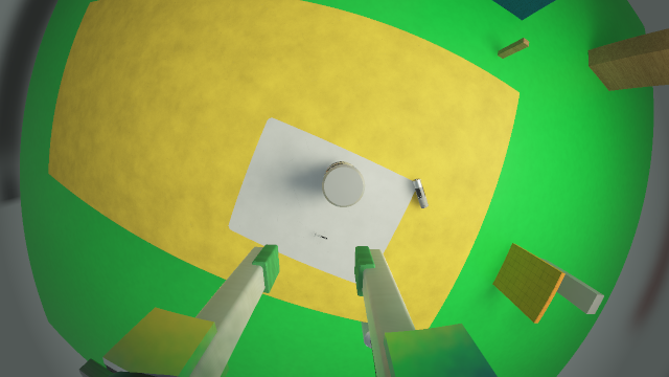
The spot at pixel <243, 212> is how far from the camera?
Answer: 53.5 cm
From the viewpoint of this shot, is the battery at <420, 193> under 30 cm away? Return a boolean.
Answer: false
The can at <343, 184>: more than 85 cm from the lens or not? Return a boolean.
Answer: false
